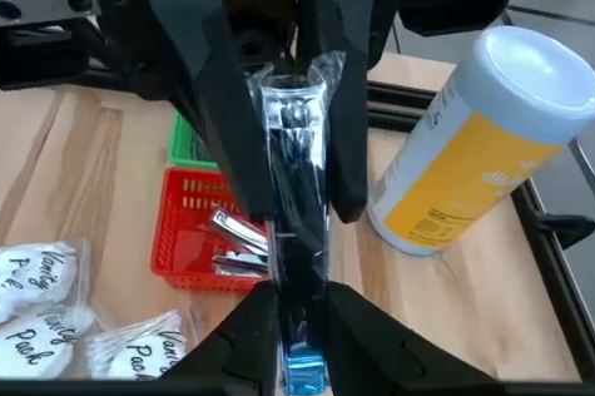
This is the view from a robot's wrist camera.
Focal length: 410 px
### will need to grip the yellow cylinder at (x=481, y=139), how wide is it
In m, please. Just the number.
0.103

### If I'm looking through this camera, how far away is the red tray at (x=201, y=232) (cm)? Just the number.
42.2

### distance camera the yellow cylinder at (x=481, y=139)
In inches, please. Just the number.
12.6

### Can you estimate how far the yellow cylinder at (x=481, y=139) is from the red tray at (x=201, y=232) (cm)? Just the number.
26.8

